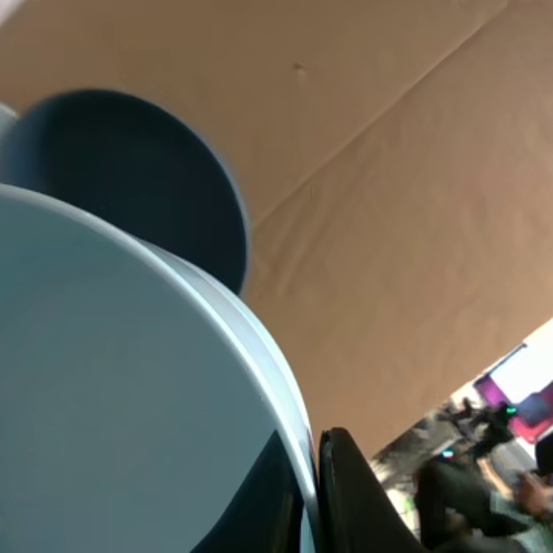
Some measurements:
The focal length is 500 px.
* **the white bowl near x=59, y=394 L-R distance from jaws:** left by 2.6 inches
